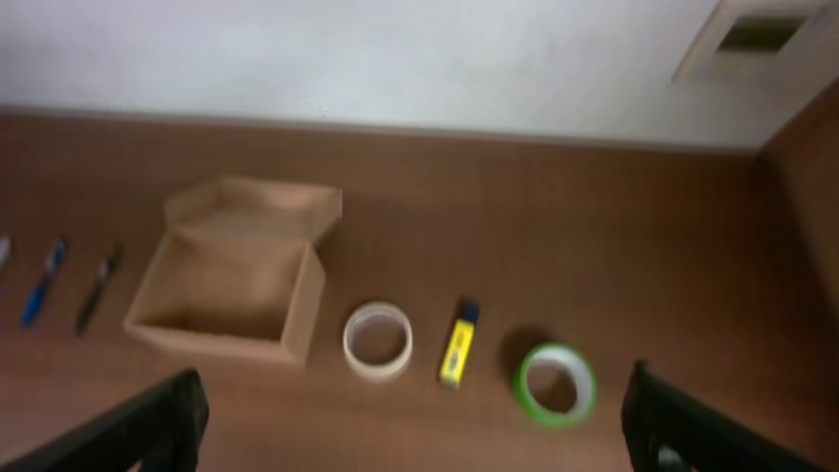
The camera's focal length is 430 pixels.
Operator: Which side of the green tape roll located at (552, 353), left or right, should a spoon go if it must sit between the green tape roll located at (552, 353) and the white tape roll located at (380, 373) in the picture?
Robot: Left.
Operator: Suppose someone at the camera is told the green tape roll located at (552, 353) is leftward of the white tape roll located at (380, 373). Were they told the truth?
Robot: No.
